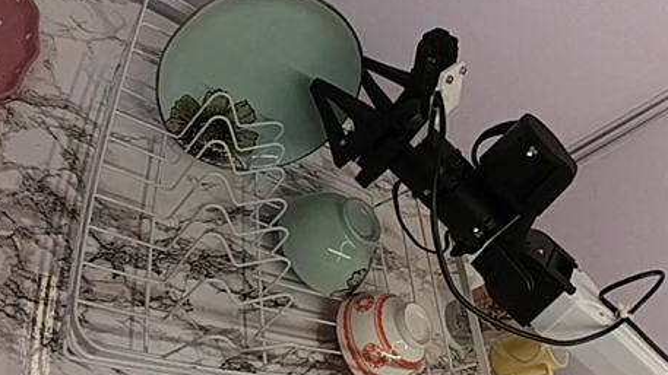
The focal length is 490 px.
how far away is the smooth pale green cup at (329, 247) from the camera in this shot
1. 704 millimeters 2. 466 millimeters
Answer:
2
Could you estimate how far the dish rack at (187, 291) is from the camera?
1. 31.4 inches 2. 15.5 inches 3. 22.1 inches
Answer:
2
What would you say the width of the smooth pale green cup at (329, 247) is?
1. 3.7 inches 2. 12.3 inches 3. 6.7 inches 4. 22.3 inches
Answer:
1
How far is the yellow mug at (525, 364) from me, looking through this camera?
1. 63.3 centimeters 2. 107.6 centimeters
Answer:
1
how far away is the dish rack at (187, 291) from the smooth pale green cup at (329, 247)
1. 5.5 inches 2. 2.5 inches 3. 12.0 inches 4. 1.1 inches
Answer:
1
